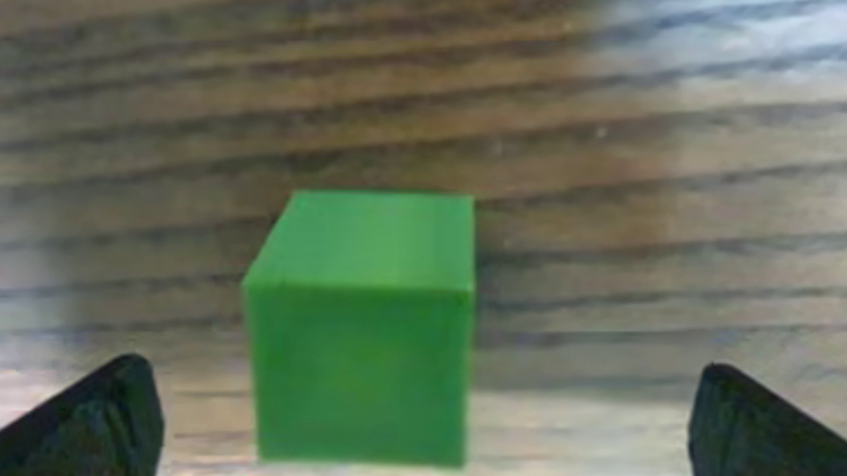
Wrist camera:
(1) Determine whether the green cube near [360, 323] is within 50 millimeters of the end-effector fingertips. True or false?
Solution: true
